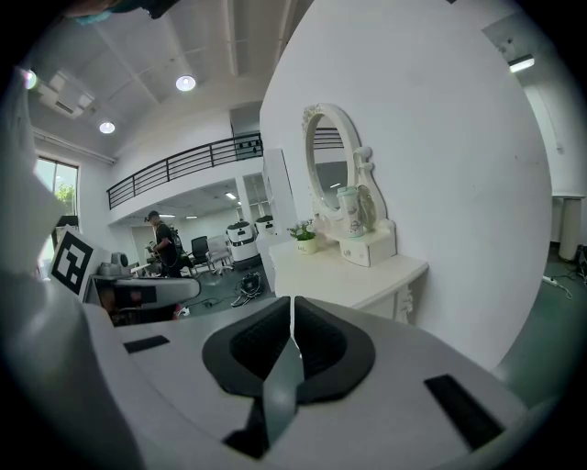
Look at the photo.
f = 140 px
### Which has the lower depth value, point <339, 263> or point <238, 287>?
point <339, 263>

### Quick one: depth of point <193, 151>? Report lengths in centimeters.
329.9

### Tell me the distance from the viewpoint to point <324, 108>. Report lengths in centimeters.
53.2

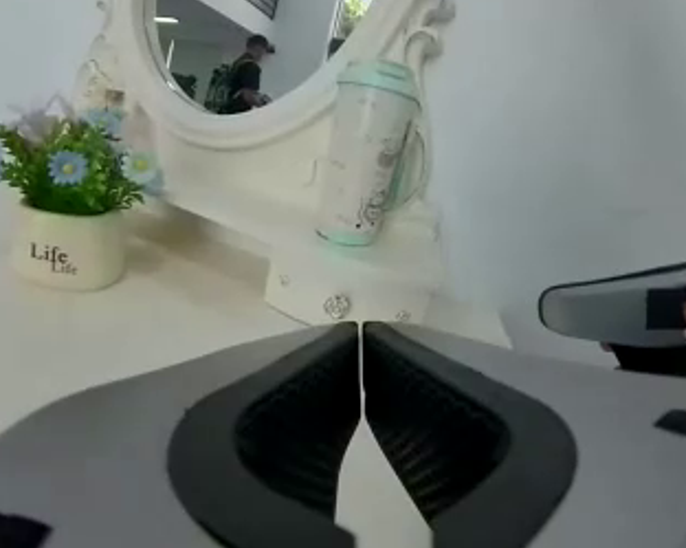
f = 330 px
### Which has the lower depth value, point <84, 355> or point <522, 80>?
point <84, 355>

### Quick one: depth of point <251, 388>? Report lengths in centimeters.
7.4

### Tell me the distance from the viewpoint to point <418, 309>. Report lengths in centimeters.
34.1

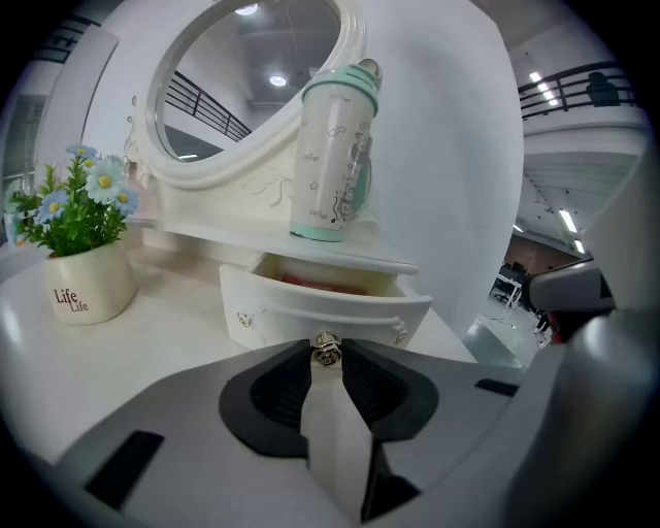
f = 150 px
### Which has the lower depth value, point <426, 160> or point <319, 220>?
point <319, 220>

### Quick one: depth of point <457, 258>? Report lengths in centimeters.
32.0

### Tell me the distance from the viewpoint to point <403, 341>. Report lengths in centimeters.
12.1

